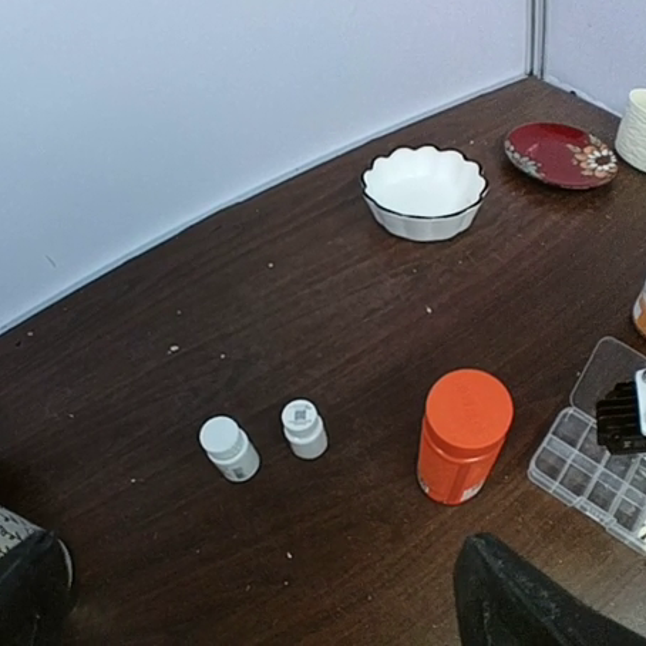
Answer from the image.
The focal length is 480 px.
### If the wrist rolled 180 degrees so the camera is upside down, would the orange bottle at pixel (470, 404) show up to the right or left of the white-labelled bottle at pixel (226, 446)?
Left

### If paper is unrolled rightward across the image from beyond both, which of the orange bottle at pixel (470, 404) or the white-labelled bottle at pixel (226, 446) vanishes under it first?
The white-labelled bottle

